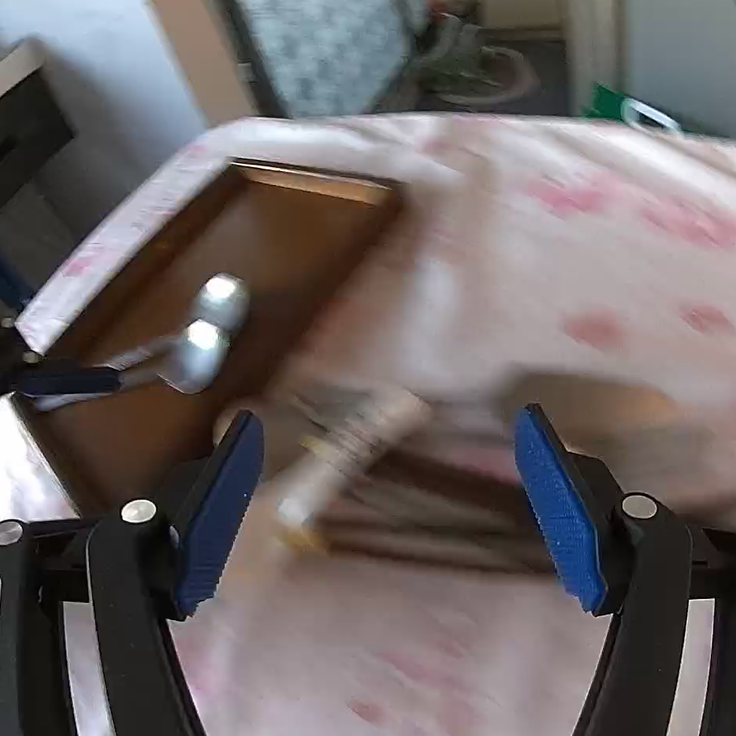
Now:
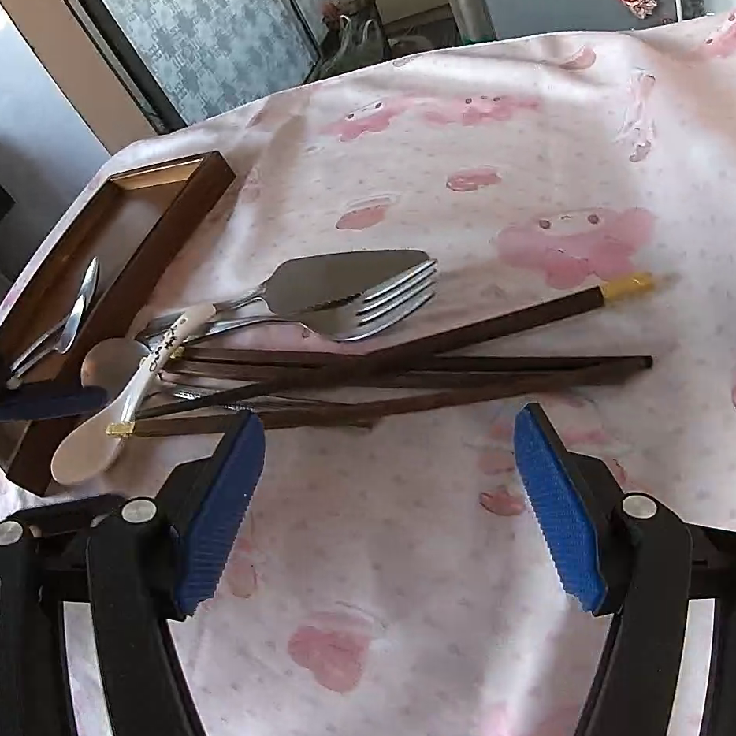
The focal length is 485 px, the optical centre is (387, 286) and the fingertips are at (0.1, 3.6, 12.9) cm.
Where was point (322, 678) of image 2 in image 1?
out of view
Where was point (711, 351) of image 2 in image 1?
out of view
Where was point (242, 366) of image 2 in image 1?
[452, 486]
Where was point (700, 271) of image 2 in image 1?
out of view
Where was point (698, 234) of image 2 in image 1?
out of view
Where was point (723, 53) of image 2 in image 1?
out of view
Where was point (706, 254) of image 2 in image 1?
out of view
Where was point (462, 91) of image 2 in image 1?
[678, 194]
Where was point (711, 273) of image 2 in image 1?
out of view
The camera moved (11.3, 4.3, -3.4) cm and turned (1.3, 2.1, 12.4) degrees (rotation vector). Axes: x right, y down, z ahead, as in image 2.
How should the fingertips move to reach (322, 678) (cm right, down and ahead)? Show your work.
Match in image 1: out of view, so can't triangulate
Depth: about 12.2 cm
Right of the camera: about -2.2 cm
Down from the camera: about 13.2 cm
From the fingertips = (right, down, depth) - fingertips = (-2.2, 13.2, 12.2) - (0.1, 3.6, 12.9) = (-2.3, 9.6, -0.7) cm
Between the fingers? no
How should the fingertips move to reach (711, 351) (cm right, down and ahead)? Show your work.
Match in image 1: out of view, so can't triangulate
Depth: about 13.9 cm
Right of the camera: about 11.2 cm
Down from the camera: about 2.2 cm
From the fingertips = (right, down, depth) - fingertips = (11.2, 2.2, 13.9) - (0.1, 3.6, 12.9) = (11.1, -1.4, 1.0) cm
Between the fingers? no
